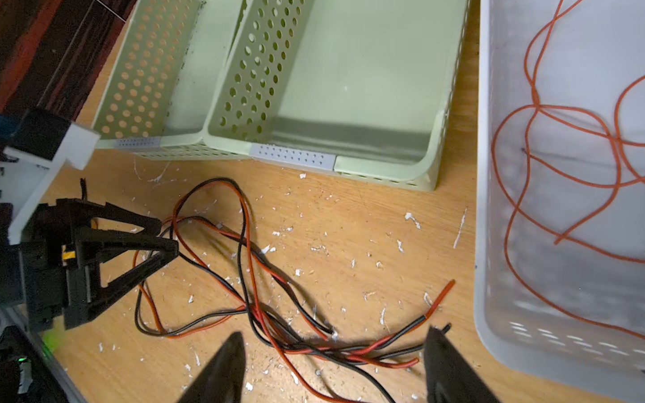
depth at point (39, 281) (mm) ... 217
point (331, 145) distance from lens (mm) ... 305
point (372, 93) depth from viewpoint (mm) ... 296
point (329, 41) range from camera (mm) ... 338
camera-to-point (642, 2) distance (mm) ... 205
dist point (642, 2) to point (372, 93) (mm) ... 212
